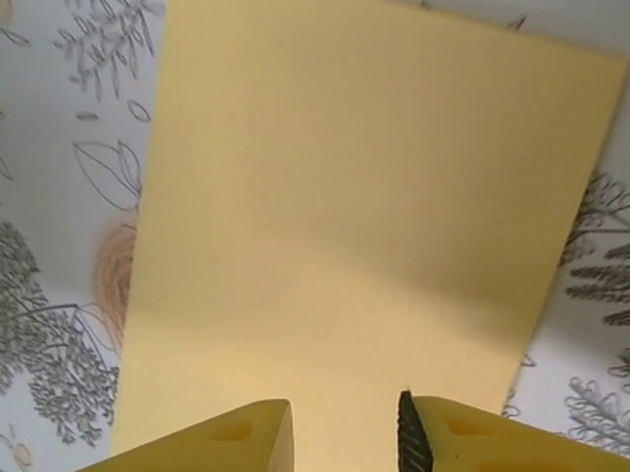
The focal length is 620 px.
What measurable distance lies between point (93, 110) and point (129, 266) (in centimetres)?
4.0

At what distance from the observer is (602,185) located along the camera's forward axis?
0.10 metres

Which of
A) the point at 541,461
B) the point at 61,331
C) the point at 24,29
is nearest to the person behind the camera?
the point at 541,461

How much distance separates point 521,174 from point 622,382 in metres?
0.04

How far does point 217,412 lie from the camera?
156 mm

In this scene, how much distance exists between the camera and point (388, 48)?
0.11 meters

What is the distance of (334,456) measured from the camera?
139mm

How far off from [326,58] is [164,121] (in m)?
0.05

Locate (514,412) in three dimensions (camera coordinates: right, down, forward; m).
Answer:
(0.036, 0.032, 0.113)

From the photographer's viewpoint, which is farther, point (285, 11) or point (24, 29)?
point (24, 29)

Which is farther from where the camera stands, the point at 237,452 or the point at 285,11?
the point at 285,11

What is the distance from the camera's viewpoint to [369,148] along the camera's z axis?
11.6cm

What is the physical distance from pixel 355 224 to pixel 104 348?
0.09m

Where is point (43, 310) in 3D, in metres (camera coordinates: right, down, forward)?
(-0.079, 0.022, 0.187)

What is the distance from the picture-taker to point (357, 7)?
0.11 m

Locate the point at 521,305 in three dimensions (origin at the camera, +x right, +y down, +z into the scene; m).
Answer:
(0.036, 0.012, 0.108)

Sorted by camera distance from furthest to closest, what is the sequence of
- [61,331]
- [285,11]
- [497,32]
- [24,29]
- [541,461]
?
[61,331] → [24,29] → [285,11] → [497,32] → [541,461]

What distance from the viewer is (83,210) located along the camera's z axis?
6.55 inches

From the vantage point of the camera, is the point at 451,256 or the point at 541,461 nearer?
the point at 541,461

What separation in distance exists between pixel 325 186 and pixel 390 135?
0.059 feet

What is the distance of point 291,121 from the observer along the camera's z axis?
0.407 feet

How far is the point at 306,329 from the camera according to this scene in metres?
0.14

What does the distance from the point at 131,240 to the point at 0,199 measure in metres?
0.06
